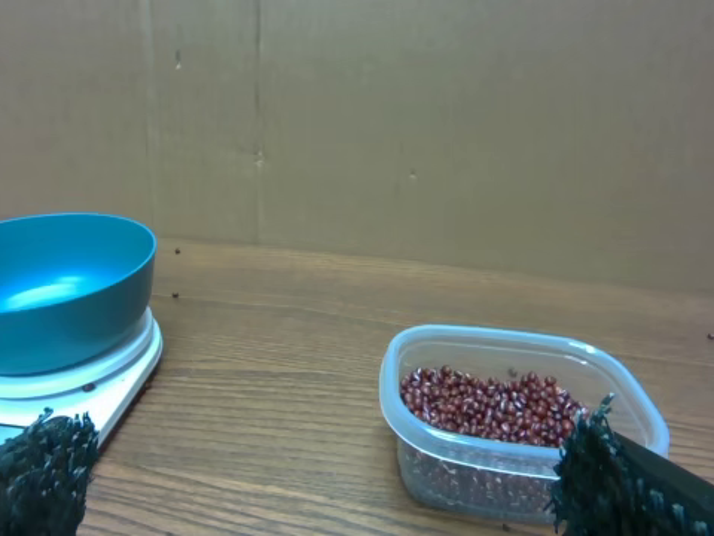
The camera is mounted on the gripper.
Need to know the nearer one: the beans at <493, 402> or the bowl at <26, 291>.
A: the beans
B: the bowl
A
Report the point-to-point distance between the cardboard wall at <455, 119> and the bowl at <26, 291>.
A: 470 mm
B: 730 mm
A
Checking: how far is the cardboard wall at <455, 119> from my camera right now?
A: 1213 mm
B: 5680 mm
C: 561 mm
D: 2625 mm
C
For my depth test, please say which of the surface at <43, 186> and the surface at <500, 87> is the farther object.
A: the surface at <43, 186>
B: the surface at <500, 87>
A
So which is further, the surface at <528, 88> or the surface at <372, 486>?
A: the surface at <528, 88>
B: the surface at <372, 486>
A
What's the distance from my viewpoint to the surface at <290, 164>?
A: 167 mm
B: 316 mm
C: 598 mm
C
what is distance of the surface at <207, 502> to the camera
A: 287 mm
B: 508 mm
C: 91 mm
D: 162 mm
A
Now find how far the surface at <290, 164> is from the surface at <500, 87>.
A: 258 mm
B: 163 mm
C: 103 mm
D: 410 mm
A
